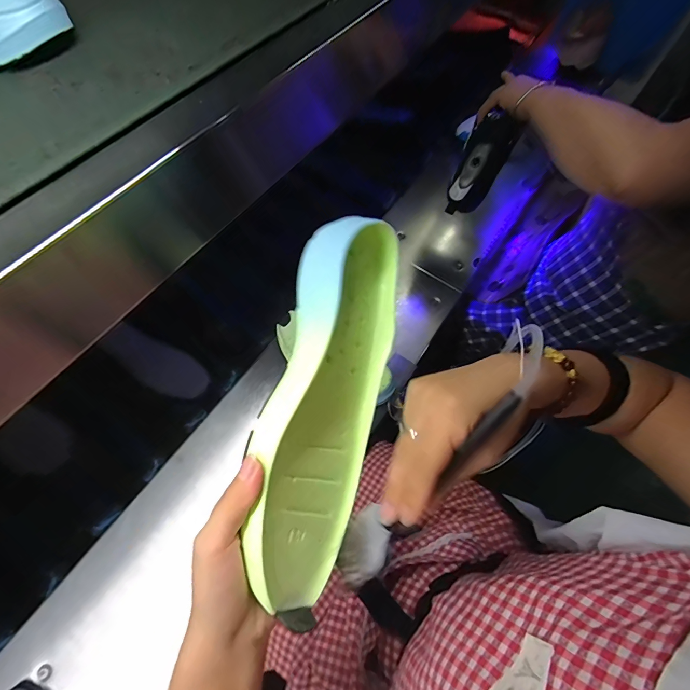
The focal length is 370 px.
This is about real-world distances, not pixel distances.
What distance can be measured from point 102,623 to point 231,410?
1.044 feet

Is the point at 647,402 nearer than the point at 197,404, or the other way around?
the point at 647,402

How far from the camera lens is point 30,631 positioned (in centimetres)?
46.6

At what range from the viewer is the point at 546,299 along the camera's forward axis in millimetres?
760

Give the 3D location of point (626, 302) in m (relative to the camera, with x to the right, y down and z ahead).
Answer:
(0.490, -0.075, 0.640)

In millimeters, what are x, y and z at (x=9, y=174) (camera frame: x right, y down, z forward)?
(-238, -121, 260)

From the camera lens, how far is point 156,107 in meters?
0.303

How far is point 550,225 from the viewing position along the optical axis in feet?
3.043

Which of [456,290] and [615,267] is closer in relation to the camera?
[615,267]

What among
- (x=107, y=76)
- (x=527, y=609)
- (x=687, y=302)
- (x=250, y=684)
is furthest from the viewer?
(x=687, y=302)

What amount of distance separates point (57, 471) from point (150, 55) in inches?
20.86

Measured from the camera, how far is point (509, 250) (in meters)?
0.995

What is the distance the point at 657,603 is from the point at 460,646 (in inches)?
4.95

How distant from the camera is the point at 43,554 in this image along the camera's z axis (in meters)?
0.527

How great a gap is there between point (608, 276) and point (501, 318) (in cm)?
22.7

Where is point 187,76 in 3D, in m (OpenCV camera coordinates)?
(-0.137, -0.233, 0.320)

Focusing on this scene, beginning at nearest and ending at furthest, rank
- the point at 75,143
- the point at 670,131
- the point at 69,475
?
the point at 75,143, the point at 670,131, the point at 69,475

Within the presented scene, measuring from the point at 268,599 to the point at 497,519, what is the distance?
1.278 feet

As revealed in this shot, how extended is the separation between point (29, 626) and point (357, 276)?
1.985ft

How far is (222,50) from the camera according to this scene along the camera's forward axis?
0.349 meters

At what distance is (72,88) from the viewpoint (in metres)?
0.304

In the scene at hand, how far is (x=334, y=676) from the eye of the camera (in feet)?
1.444

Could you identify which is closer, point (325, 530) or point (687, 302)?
point (325, 530)
